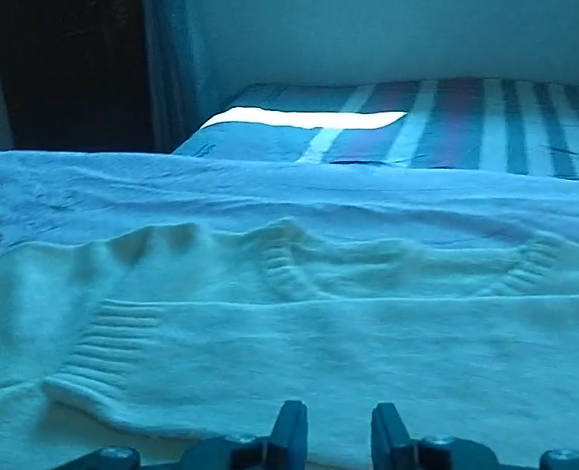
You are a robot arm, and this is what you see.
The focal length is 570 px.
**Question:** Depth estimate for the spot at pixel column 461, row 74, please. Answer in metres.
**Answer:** 1.81 metres

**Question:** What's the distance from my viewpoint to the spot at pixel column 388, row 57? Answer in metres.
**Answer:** 1.86 metres

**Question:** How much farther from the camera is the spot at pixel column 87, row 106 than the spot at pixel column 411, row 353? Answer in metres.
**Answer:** 2.02 metres

